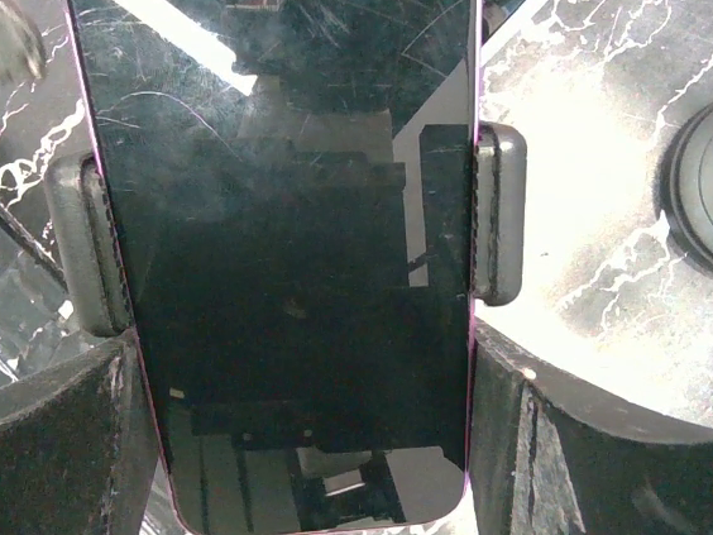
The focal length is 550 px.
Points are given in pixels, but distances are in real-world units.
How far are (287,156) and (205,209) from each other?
0.060ft

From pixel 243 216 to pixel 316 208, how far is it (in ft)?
0.046

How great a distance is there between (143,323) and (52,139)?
1.052 feet

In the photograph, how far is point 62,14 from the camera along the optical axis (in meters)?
0.367

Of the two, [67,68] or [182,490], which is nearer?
[182,490]

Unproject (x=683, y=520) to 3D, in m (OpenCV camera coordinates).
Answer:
(0.033, 0.025, 0.056)

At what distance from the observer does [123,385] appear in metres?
0.107

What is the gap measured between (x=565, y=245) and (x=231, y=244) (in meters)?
0.262

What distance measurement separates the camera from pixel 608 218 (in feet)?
1.049

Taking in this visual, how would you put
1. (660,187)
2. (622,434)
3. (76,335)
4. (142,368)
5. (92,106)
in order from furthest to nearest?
1. (76,335)
2. (660,187)
3. (142,368)
4. (92,106)
5. (622,434)

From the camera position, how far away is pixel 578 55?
326 millimetres

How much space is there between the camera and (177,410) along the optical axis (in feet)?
0.378

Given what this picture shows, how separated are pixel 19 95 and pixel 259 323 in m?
0.360

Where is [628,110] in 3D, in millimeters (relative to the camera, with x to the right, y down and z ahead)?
(159, -92, 321)

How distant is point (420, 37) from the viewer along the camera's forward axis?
0.094 m

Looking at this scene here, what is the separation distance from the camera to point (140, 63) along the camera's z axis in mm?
93

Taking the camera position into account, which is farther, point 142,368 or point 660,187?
point 660,187

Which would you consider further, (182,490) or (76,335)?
(76,335)

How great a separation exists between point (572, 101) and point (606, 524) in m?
0.306

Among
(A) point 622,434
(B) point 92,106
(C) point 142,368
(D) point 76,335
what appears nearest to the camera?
(A) point 622,434

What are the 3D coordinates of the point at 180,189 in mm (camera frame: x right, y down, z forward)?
(-33, -14, 100)

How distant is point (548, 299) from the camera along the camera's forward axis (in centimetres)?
32.2

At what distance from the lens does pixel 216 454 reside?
0.120m
